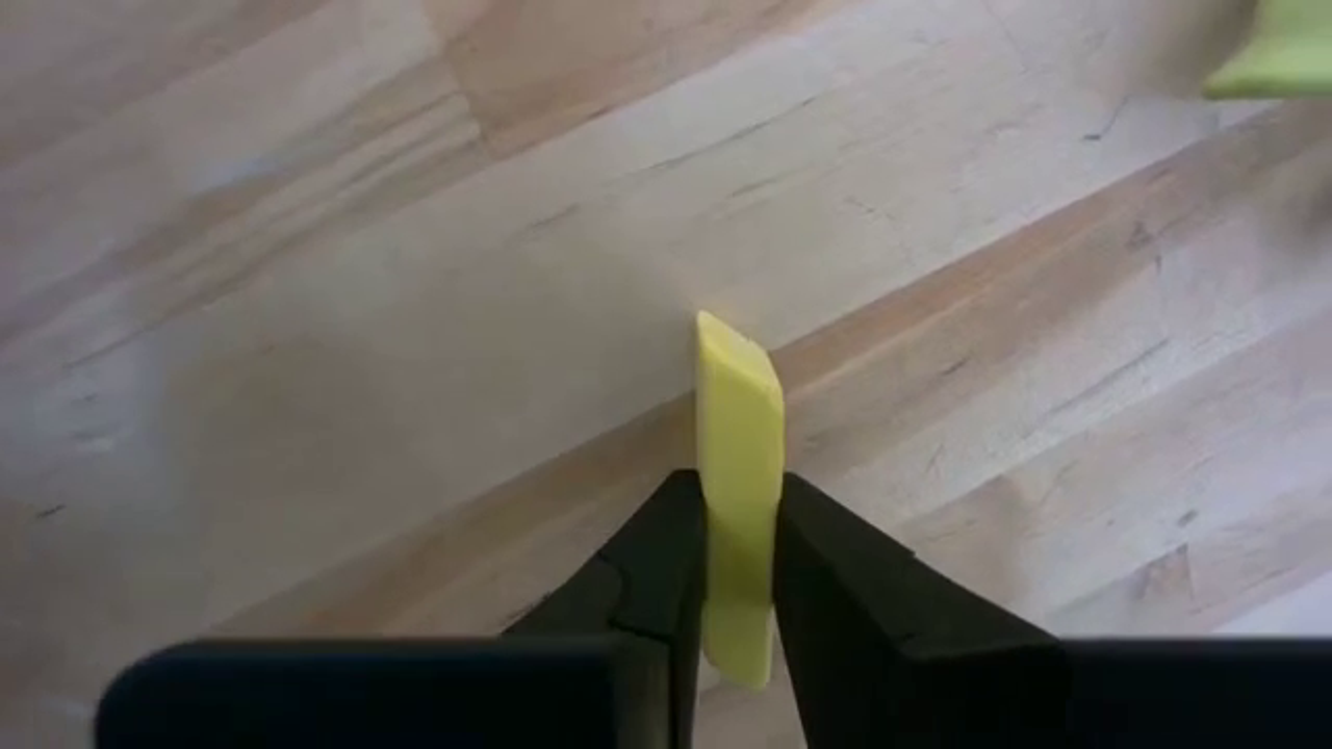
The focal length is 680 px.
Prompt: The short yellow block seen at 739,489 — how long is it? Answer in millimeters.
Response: 53 millimeters

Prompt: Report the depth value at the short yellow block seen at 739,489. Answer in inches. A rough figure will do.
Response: 4 inches

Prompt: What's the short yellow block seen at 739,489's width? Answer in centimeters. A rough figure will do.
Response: 1 centimeter

